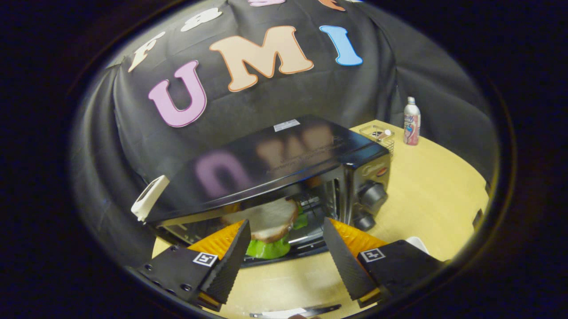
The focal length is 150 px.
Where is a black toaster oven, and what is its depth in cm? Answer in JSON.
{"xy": [275, 177], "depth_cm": 12.9}
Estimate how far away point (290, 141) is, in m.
0.189
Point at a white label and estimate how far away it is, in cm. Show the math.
Location: (286, 125)
Opposite edges: (274, 129), (298, 121)
Size in the image = √((298 - 274)² + (129 - 121)²) = 25 px
Actual size ≈ 4.9 cm
Distance from the camera = focal length · actual size / size in the image = 150 · 4.9 / 25 = 29.4 cm
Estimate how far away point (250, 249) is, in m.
0.172
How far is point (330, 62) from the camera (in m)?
0.455
